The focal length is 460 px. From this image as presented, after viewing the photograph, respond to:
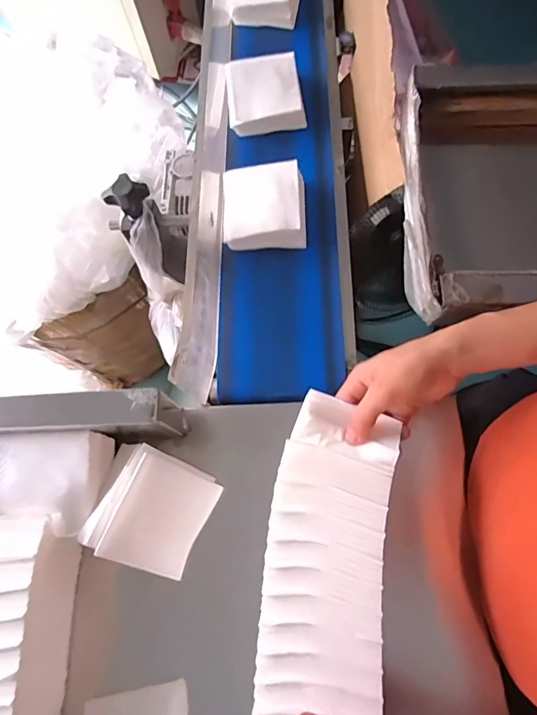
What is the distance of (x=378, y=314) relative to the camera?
4.312ft

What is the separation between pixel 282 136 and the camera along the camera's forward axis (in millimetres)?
609

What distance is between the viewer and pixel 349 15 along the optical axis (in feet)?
2.158

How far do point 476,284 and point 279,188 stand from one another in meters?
0.256

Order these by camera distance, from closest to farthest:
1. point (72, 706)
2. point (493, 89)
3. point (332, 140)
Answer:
point (72, 706)
point (493, 89)
point (332, 140)

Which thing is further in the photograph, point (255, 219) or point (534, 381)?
point (255, 219)

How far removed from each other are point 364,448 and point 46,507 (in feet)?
0.970

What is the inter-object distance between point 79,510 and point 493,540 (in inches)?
14.90

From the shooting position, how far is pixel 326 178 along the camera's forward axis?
23.47 inches

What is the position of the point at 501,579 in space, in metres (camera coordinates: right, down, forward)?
(0.198, 0.186, 0.380)

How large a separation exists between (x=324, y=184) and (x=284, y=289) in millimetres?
156

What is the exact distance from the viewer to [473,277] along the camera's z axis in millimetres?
445

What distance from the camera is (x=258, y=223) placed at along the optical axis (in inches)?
21.42

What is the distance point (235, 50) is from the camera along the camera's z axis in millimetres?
682

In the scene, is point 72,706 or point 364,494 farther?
point 72,706

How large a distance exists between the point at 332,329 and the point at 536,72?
378 mm

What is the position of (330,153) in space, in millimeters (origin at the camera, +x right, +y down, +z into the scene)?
(87, -277, 605)

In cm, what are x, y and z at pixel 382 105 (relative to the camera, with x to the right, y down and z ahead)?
(14.6, -31.9, 56.1)

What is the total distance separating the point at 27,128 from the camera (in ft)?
2.854

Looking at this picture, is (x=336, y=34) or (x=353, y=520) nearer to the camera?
(x=353, y=520)

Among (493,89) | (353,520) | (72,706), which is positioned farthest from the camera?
(493,89)

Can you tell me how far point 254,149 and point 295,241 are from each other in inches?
6.52

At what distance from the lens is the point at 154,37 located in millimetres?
1654
